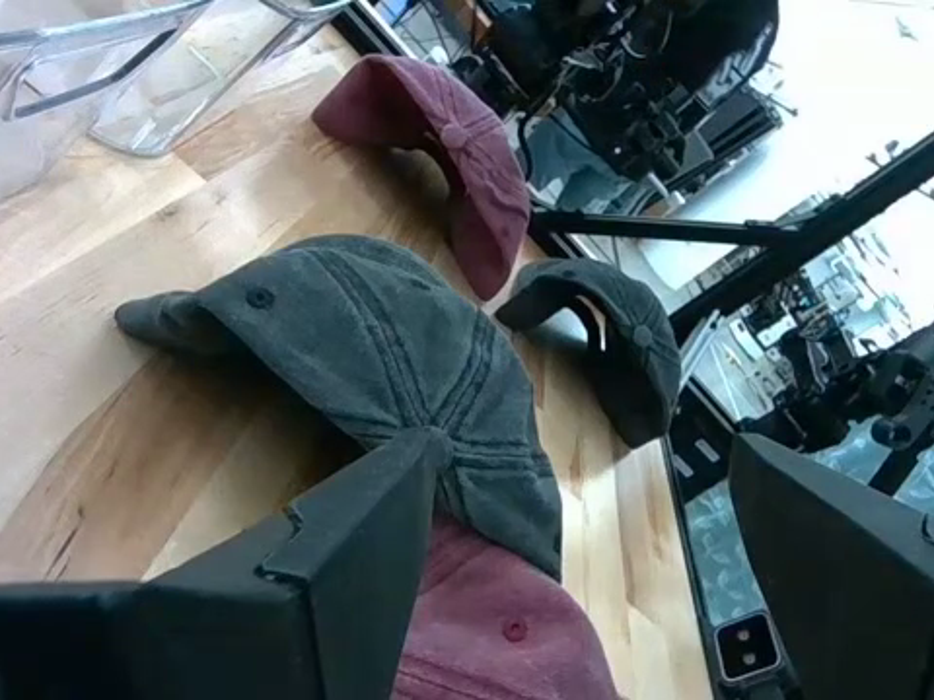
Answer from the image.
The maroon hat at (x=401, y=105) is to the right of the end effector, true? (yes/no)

no

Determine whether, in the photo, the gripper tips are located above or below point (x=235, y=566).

above

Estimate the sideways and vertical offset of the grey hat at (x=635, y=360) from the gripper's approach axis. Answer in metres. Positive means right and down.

[0.065, 0.125]

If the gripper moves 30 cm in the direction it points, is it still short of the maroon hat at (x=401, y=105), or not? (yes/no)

yes

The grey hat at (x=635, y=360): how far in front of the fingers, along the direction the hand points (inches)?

15.3

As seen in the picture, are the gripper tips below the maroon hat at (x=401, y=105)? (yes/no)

yes

